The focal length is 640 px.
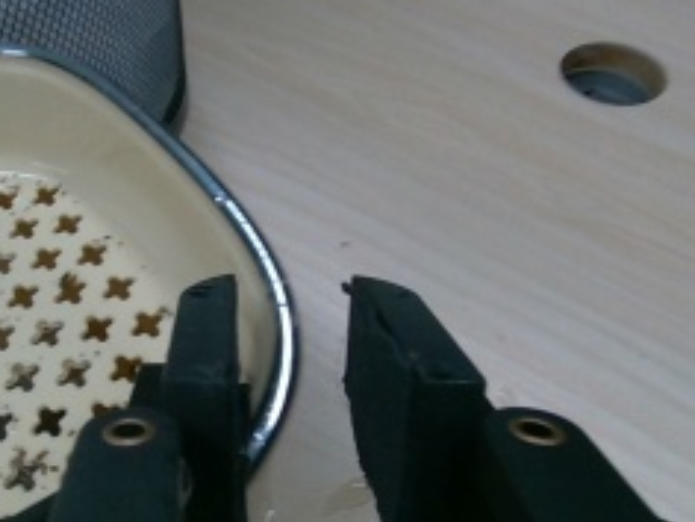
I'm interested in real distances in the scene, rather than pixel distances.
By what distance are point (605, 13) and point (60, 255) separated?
34.6 centimetres

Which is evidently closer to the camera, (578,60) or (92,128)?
(92,128)

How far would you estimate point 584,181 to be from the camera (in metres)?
0.309

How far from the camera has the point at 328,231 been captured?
11.24 inches

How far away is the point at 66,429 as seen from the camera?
0.109 m

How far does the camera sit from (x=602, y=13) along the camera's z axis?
386 mm

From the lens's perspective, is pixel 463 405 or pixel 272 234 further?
pixel 272 234

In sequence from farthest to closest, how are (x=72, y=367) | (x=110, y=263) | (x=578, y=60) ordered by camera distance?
(x=578, y=60) > (x=110, y=263) > (x=72, y=367)

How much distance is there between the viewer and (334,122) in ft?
1.072

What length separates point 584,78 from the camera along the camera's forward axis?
359 millimetres

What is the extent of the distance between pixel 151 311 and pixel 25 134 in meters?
0.066

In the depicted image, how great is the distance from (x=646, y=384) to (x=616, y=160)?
11.3cm

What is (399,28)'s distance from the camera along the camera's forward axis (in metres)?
0.375

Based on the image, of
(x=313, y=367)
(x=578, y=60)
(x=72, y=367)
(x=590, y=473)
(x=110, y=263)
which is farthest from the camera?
(x=578, y=60)

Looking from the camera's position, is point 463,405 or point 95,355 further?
point 95,355

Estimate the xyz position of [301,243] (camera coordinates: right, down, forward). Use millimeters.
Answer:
(-21, -8, 281)

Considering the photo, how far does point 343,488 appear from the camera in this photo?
0.220 metres

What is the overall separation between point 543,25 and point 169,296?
0.314 meters

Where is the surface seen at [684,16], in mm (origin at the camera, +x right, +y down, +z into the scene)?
(178, -132, 386)

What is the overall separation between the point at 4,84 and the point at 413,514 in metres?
0.141

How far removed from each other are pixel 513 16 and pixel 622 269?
0.174 m

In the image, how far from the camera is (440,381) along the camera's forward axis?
0.249 ft

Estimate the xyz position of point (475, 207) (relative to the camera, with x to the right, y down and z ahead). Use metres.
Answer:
(0.055, -0.023, 0.297)
